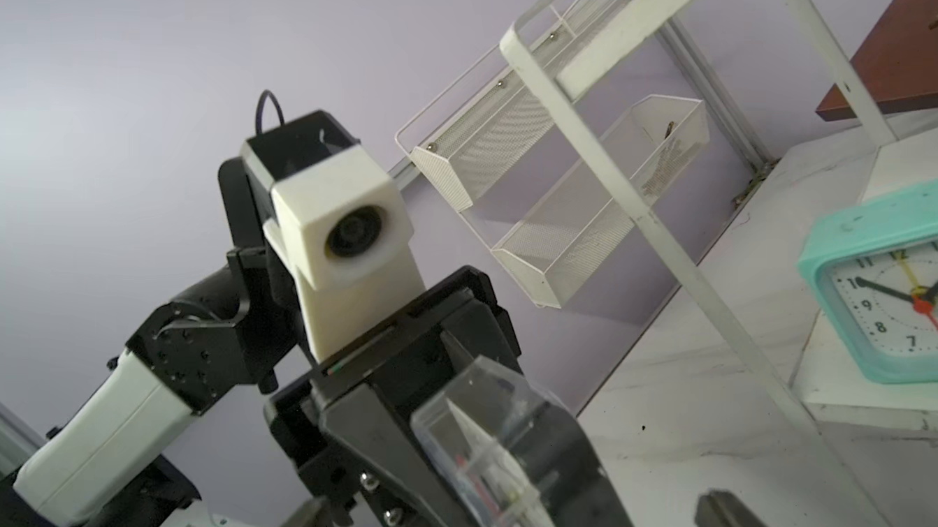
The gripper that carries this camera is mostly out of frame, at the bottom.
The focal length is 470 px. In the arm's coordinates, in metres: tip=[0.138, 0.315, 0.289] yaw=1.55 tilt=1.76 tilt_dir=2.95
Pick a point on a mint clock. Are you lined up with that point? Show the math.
Mint clock: at (932, 277)
Going straight down, the gripper lands: below the image
Gap right in the image ~ 0.128 m
Gap up in the image ~ 0.075 m
Image right, in the arm's axes = (cos(yaw), sin(yaw)) = (cos(1.55), sin(1.55)) = (0.021, 1.000)
Image up, in the arm's axes = (-sin(yaw), cos(yaw)) = (-1.000, 0.021)
Move = gap right * image right + gap up * image up = 0.128 * (0.021, 1.000) + 0.075 * (-1.000, 0.021) = (-0.072, 0.130) m
Goal = tip + move = (0.138, 0.315) + (-0.072, 0.130) = (0.066, 0.445) m
Distance to move = sqrt((-0.072)**2 + 0.130**2) = 0.149 m
Lined up (within 0.02 m)? 0.149 >= 0.02, so no
